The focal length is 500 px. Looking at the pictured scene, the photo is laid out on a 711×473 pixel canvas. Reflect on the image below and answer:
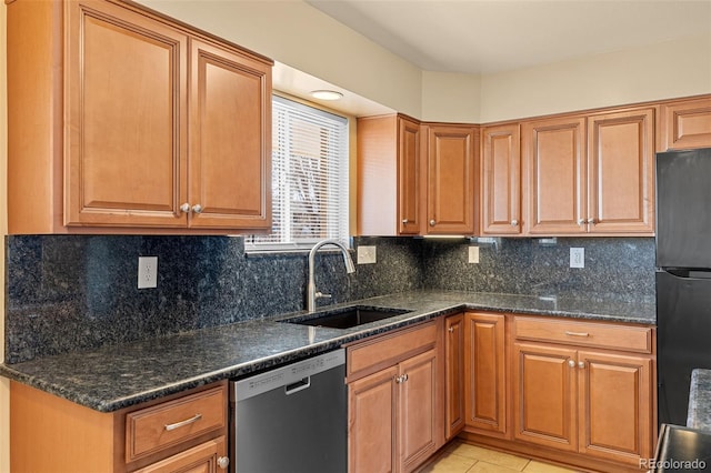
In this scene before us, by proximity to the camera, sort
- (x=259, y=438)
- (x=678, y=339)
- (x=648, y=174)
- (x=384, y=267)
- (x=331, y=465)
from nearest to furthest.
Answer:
(x=259, y=438) < (x=331, y=465) < (x=678, y=339) < (x=648, y=174) < (x=384, y=267)

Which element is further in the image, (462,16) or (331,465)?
(462,16)

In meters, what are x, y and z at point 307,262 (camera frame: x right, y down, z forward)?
(-0.25, 0.14, 2.63)

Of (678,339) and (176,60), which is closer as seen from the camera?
(176,60)

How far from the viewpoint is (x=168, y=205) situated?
1631 millimetres

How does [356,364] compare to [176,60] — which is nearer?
[176,60]

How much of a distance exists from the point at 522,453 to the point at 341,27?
8.19 feet

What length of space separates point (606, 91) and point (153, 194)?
8.13ft

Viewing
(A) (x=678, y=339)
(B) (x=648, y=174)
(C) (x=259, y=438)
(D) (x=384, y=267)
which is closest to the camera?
(C) (x=259, y=438)

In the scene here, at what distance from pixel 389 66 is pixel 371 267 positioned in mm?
1196

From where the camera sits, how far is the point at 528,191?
302 cm

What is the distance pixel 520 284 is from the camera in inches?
130

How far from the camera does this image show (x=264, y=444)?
157 cm

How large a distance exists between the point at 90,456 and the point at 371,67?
2.16m

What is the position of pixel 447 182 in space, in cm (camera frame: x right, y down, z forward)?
(58, -34, 313)

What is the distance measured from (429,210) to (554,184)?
0.75m

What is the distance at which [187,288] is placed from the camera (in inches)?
80.4

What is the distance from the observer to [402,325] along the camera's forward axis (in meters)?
2.34

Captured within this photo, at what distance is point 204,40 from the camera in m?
1.76

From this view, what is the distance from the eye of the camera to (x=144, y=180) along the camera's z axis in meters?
1.56

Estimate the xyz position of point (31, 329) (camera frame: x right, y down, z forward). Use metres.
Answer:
(-1.01, 0.29, 1.56)

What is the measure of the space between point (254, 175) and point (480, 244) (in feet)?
6.56

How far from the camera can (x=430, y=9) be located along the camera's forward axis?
2285 millimetres
